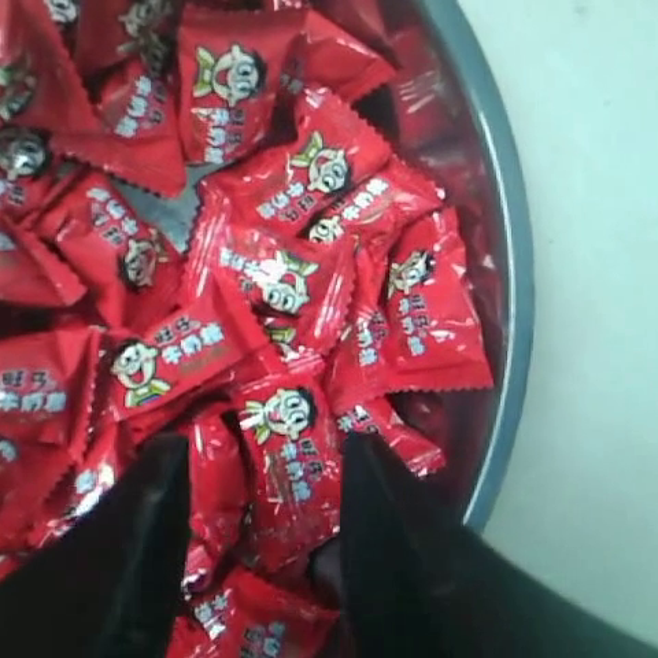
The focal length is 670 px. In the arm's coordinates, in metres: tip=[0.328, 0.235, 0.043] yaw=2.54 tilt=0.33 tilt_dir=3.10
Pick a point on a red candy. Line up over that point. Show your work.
Red candy: pixel (233, 51)
Going straight down, the gripper lands at: (220, 406)
Error right in the image ≈ 0.002 m
Error up in the image ≈ 0.079 m
Image right, in the arm's axes = (cos(yaw), sin(yaw)) = (cos(2.54), sin(2.54)) = (-0.824, 0.566)
Image up, in the arm's axes = (-sin(yaw), cos(yaw)) = (-0.566, -0.824)
Move = error right × image right + error up × image up = 0.002 × (-0.824, 0.566) + 0.079 × (-0.566, -0.824) = (-0.046, -0.064) m
Target = tip + move = (0.328, 0.235) + (-0.046, -0.064) = (0.282, 0.171) m
Length of the move = √((-0.046)² + (-0.064)²) = 0.079 m
Lined up before the move (within 0.02 m)? 0.079 ≥ 0.02, so no
